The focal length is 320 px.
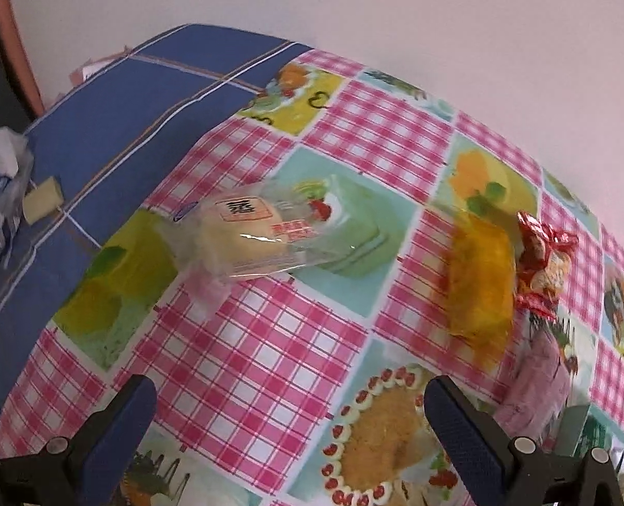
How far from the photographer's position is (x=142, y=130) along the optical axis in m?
0.266

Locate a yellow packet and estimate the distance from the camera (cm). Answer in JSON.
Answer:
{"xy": [481, 284], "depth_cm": 18.4}

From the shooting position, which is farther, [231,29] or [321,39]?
[231,29]

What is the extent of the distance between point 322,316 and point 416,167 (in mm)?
169

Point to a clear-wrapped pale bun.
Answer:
[243, 237]

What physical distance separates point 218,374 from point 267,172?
16.1 cm

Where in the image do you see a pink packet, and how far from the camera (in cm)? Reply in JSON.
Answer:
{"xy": [543, 387], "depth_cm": 16.3}

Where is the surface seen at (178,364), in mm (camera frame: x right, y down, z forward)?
(-82, 68, 174)

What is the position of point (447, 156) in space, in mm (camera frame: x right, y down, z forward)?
(136, -99, 288)

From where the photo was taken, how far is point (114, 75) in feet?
1.039

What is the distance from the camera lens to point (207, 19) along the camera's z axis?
39.3cm

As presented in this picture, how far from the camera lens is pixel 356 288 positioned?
21.5 cm

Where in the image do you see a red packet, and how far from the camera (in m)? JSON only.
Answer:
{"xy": [543, 263], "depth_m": 0.198}

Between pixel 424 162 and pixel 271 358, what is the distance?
0.730ft

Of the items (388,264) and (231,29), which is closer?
(388,264)

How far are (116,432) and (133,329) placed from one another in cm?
13.0

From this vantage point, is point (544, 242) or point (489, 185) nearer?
point (544, 242)

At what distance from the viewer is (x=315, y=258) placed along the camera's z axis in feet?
0.726

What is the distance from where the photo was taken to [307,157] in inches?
10.50

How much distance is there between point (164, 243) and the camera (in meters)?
0.210

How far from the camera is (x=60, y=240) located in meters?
0.199
